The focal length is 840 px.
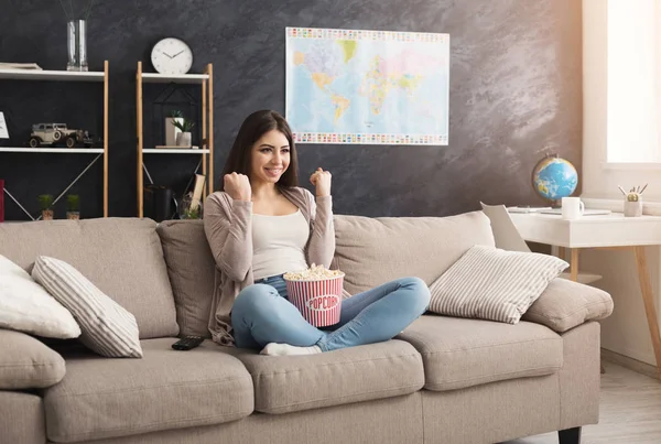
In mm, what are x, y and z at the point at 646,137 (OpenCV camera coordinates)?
(1719, -462, 4570)

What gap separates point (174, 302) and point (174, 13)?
2.08 m

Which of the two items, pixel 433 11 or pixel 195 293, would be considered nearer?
pixel 195 293

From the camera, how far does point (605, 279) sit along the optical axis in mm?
4586

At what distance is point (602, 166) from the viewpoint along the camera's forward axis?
4.77m

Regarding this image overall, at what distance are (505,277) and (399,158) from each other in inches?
73.3

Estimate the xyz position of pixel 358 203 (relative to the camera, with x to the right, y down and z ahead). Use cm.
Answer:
(16, -11, 479)

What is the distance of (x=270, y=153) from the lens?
3.09 meters

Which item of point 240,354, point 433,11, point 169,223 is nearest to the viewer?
point 240,354

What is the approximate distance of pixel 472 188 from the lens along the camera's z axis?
495 cm

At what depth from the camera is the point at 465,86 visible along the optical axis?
193 inches

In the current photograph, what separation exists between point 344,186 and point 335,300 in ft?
6.84

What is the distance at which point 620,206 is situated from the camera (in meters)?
4.45

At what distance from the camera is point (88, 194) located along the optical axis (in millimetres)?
4465

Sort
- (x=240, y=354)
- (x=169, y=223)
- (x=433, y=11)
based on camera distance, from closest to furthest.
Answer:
(x=240, y=354) → (x=169, y=223) → (x=433, y=11)

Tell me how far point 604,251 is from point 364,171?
1.39 meters

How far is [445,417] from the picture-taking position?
2.72 metres

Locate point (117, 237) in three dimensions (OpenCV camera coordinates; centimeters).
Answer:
(-75, 5, 294)

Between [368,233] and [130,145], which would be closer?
[368,233]

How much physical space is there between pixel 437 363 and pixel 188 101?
245 cm

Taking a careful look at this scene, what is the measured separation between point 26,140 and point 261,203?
1.86 meters

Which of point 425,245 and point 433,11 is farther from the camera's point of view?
point 433,11

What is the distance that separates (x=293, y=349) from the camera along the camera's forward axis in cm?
256
